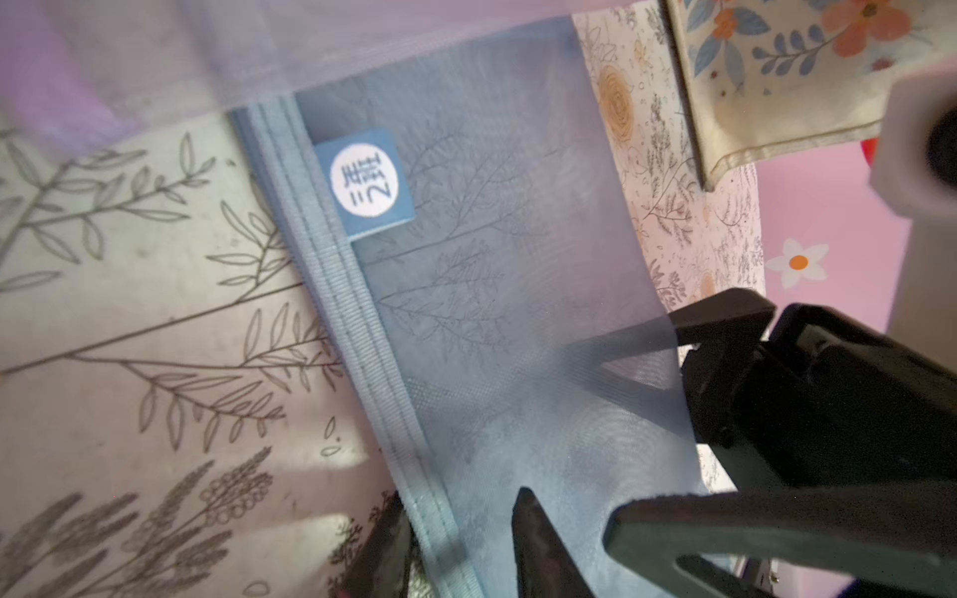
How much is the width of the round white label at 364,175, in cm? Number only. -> 1.8
